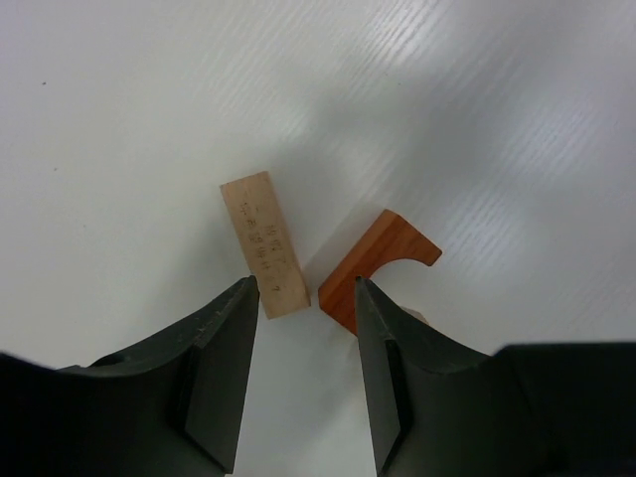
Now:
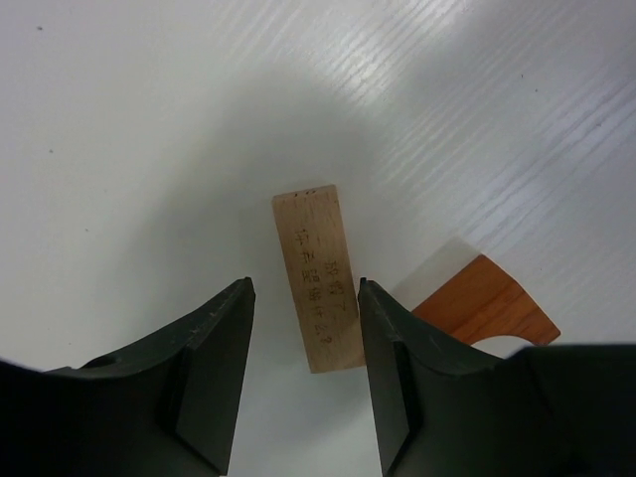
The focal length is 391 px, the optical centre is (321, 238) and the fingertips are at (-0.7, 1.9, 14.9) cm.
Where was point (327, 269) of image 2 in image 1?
[267, 231]
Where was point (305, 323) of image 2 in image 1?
[257, 276]
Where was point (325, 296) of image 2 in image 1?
[269, 253]
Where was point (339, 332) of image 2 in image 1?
[283, 281]
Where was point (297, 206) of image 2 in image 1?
[238, 187]
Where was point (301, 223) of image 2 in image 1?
[243, 198]
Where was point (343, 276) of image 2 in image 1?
[280, 236]
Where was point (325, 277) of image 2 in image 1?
[266, 238]
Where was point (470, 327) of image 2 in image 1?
[373, 254]
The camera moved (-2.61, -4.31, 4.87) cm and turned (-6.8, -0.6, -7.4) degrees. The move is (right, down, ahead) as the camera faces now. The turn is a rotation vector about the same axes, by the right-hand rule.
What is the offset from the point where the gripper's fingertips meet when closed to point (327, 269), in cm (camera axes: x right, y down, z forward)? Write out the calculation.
Match in image 1: (267, 231)
Lens distortion: small
Corrected for the turn = (267, 231) rotated by (6.8, 0.6, 7.4) degrees = (275, 178)
Parallax in y = 178 - 269 = -91 px
Pixels from centre = 178 - 238 = -60 px
Depth = (focal length * move down - pixels from centre * move ahead) / parallax = (391 * (-4.31) - (-60) * 4.87) / (-91) = (-1685.21 - (-292.2)) / (-91) = -1393.01 / (-91) = 15.3 cm
Right of the camera = (x - centre x) * depth / focal length = (327 - 321) * 15.3 / 391 = 0.2 cm
Down from the camera = (y - centre y) * depth / focal length = (269 - 238) * 15.3 / 391 = 1.2 cm
From the fingertips = (right, down, depth) - fingertips = (0.2, 1.2, 15.3) - (-0.7, 1.9, 14.9) = (0.9, -0.7, 0.4) cm
Between the fingers? maybe
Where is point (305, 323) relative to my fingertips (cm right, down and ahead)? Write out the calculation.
Match in image 1: (257, 276)
Lens distortion: small
Corrected for the turn = (257, 276) rotated by (6.8, 0.6, 7.4) degrees = (260, 221)
Parallax in y = 221 - 323 = -102 px
Pixels from centre = 221 - 238 = -17 px
Depth = (focal length * move down - pixels from centre * move ahead) / parallax = (391 * (-4.31) - (-17) * 4.87) / (-102) = (-1685.21 - (-82.79)) / (-102) = -1602.42 / (-102) = 15.7 cm
Right of the camera = (x - centre x) * depth / focal length = (305 - 321) * 15.7 / 391 = -0.6 cm
Down from the camera = (y - centre y) * depth / focal length = (323 - 238) * 15.7 / 391 = 3.4 cm
From the fingertips = (right, down, depth) - fingertips = (-0.6, 3.4, 15.7) - (-0.7, 1.9, 14.9) = (0.1, 1.5, 0.8) cm
Between the fingers? maybe
